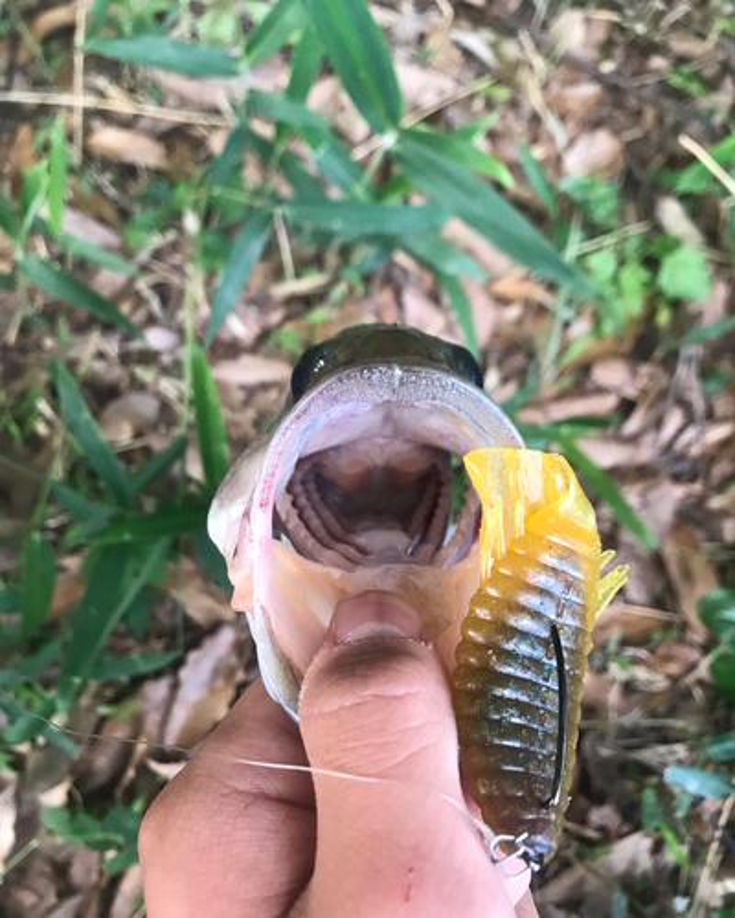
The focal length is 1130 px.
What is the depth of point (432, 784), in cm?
24.7
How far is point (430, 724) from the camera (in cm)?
25.1
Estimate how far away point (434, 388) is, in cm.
30.1
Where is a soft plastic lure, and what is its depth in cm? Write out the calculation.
Location: (528, 641)
Edges: (517, 850), (539, 454)
Span in the image = √((539 - 517)² + (850 - 454)²) = 397 px
Real span ≈ 8.8 cm
Distance from the camera = focal length · real span / span in the image = 1130 · 8.8 / 397 = 25.0 cm
